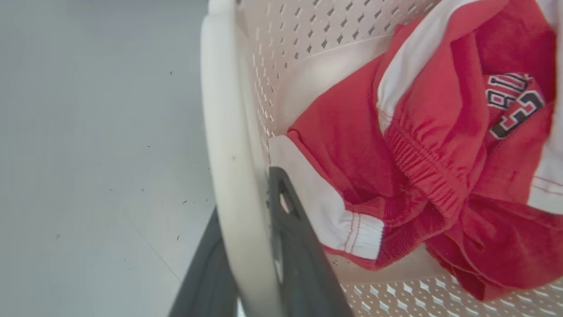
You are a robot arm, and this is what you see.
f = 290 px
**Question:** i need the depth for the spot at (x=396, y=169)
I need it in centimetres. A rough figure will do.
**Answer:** 19 centimetres

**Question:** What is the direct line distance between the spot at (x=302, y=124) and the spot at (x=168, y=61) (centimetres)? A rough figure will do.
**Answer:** 12 centimetres

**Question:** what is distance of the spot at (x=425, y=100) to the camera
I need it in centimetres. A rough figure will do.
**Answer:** 15 centimetres

